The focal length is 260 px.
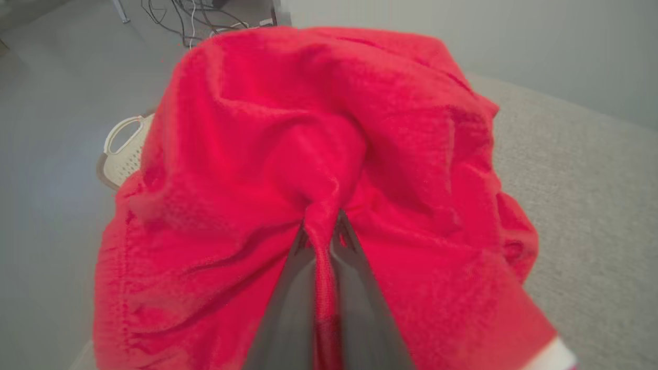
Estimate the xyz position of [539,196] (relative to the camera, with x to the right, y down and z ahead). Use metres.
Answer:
(0.133, 0.007, 0.157)

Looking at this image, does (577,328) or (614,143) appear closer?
(577,328)

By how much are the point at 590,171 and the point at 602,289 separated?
0.276 feet

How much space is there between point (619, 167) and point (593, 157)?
0.017 metres

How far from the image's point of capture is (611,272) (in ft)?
0.422

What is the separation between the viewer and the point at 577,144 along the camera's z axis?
18.1cm

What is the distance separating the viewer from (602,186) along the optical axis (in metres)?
0.159

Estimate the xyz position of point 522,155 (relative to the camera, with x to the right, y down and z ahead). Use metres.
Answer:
(0.136, -0.021, 0.177)

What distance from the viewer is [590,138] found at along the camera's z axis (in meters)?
0.184

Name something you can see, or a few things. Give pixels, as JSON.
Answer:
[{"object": "cream perforated basket", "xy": [121, 152]}, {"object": "red garment", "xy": [310, 169]}]

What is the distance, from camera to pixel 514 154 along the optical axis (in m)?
0.178

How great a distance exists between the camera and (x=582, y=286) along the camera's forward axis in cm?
12.6

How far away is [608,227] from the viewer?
0.143 m

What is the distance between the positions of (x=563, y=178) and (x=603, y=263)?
5.8 cm

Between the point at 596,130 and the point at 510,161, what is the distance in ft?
0.286

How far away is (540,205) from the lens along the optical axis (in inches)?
6.05

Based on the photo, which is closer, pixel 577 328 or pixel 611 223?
pixel 577 328
